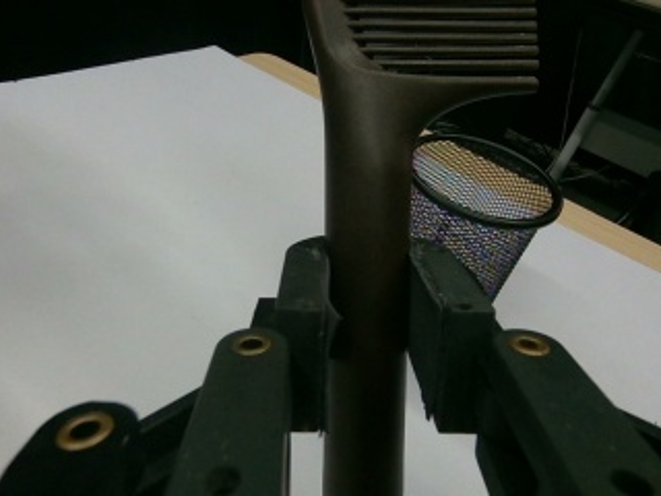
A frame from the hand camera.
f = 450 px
> Could you check which is nearer to the camera, the slotted spatula @ (376, 153) or the point at (556, 141)?
The slotted spatula @ (376, 153)
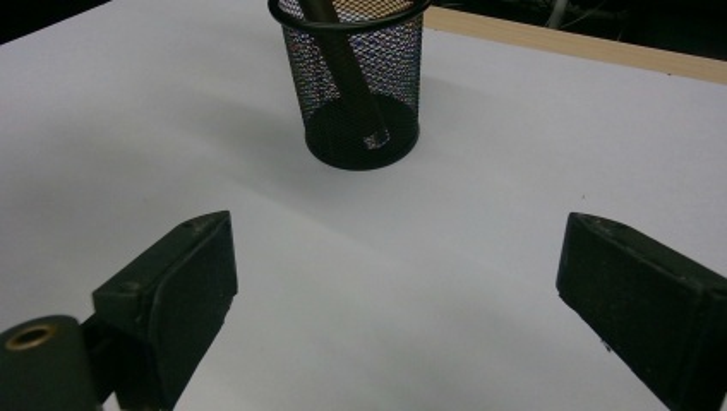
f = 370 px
> Could you check which is nearer to the camera, the point at (132, 166) or the cup @ (360, 95)?
The cup @ (360, 95)
